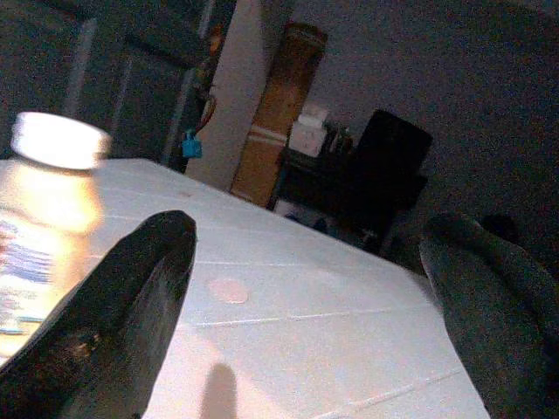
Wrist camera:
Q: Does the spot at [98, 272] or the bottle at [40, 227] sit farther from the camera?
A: The bottle at [40, 227] is the farther one.
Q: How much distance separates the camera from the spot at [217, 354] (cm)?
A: Around 24.6 cm.
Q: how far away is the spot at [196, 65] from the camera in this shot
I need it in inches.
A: Somewhere near 34.7 in.
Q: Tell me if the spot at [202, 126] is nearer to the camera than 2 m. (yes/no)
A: yes
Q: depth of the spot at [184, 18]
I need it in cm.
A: 79.9 cm from the camera.
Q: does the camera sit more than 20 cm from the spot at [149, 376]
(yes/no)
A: no
